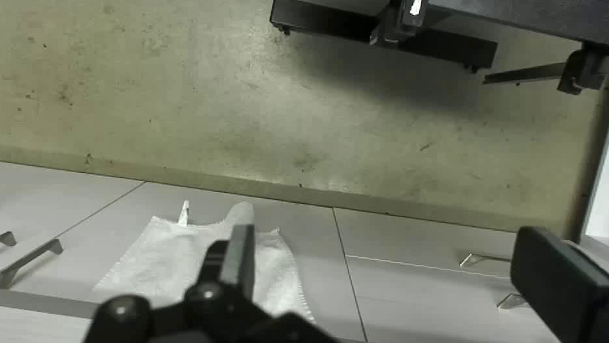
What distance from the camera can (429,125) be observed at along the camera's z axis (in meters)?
1.485

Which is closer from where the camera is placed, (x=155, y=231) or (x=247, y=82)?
(x=155, y=231)

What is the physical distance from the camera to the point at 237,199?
1392 mm

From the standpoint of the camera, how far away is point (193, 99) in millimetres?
1450

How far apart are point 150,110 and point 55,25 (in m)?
0.364

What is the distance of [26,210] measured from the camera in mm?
1018

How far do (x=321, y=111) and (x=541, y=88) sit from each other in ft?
2.186

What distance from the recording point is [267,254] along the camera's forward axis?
0.894 m

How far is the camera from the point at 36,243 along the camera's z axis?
32.97 inches

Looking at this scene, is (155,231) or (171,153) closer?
(155,231)

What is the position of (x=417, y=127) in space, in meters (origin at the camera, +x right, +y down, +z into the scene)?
(0.346, -0.136, 1.485)

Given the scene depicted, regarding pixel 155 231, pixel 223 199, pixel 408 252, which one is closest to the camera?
pixel 155 231

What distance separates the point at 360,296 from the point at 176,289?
0.305 meters

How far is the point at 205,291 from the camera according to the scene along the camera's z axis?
0.373ft

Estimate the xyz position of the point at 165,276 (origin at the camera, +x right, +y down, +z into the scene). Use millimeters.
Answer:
(-225, 170, 761)

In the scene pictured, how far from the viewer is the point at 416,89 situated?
146.5 cm

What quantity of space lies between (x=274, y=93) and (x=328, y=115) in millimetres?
178

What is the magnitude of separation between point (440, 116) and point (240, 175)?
0.644 m

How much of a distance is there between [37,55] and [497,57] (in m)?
1.361

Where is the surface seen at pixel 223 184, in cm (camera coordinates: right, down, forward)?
(-25.7, 4.1, 149.4)

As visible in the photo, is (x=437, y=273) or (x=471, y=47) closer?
(x=437, y=273)

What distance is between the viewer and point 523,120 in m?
1.485

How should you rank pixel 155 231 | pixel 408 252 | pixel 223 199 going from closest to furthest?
pixel 155 231 → pixel 408 252 → pixel 223 199
